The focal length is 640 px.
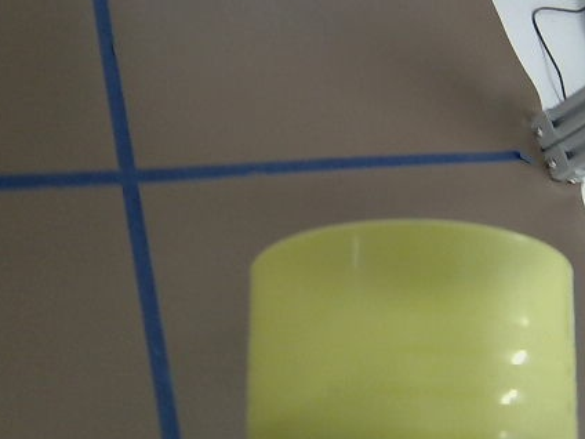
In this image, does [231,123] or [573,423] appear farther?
[231,123]

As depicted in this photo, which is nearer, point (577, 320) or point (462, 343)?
point (462, 343)

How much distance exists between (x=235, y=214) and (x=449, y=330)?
12.02 inches

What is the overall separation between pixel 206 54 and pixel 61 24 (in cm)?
9.6

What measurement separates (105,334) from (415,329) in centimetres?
27.0

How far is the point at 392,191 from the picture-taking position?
48.0cm

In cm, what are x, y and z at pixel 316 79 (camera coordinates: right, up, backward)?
(1.9, 10.9, -49.2)

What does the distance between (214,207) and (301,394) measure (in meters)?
0.293

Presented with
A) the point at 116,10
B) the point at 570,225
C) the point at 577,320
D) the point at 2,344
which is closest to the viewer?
the point at 2,344

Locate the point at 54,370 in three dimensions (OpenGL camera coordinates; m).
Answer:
(-0.120, -0.076, -0.340)

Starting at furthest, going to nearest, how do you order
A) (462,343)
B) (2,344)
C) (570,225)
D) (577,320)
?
(570,225) → (577,320) → (2,344) → (462,343)

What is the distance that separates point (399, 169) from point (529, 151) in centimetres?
15.2

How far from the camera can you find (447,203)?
50.0 centimetres

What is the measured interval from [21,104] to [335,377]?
326 millimetres

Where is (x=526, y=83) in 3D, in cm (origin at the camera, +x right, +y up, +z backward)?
(23.1, 13.4, -60.7)

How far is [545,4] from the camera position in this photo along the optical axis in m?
0.888

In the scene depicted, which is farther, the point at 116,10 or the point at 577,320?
the point at 577,320

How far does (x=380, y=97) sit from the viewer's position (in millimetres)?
514

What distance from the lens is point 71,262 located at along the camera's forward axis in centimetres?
36.4

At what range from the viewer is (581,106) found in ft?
1.727

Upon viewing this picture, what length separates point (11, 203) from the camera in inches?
14.24

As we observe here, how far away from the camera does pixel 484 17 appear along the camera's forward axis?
0.621 meters

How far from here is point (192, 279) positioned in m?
0.389
